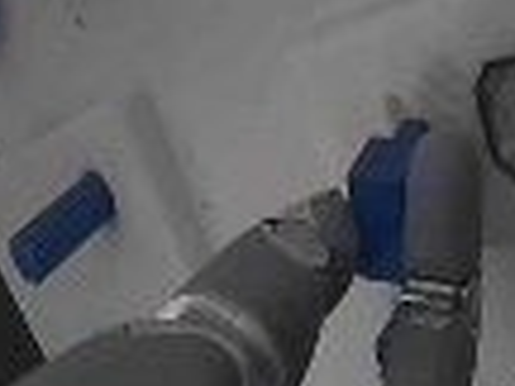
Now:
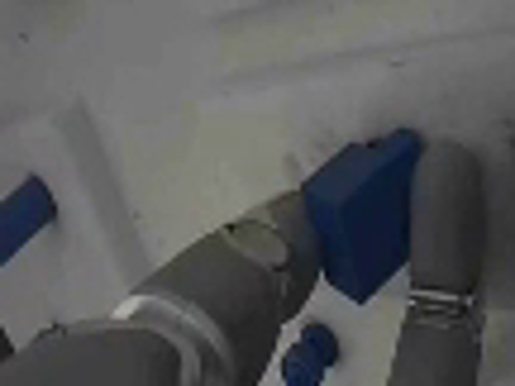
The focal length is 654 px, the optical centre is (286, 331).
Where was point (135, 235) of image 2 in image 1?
[200, 225]
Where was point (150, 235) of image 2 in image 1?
[216, 223]
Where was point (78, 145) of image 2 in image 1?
[140, 131]
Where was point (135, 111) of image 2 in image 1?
[207, 86]
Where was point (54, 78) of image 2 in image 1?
[114, 64]
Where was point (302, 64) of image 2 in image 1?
out of view
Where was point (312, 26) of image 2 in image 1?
out of view
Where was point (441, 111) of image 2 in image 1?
out of view
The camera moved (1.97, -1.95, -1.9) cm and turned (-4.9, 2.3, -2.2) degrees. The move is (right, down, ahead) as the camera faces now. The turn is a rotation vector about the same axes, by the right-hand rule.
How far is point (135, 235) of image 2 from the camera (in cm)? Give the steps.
Same point in image 1: (200, 225)
Lens distortion: too large to triangulate
Depth ≈ 23.8 cm
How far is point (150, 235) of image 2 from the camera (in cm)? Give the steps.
Same point in image 1: (216, 223)
Lens distortion: too large to triangulate
Depth ≈ 23.4 cm
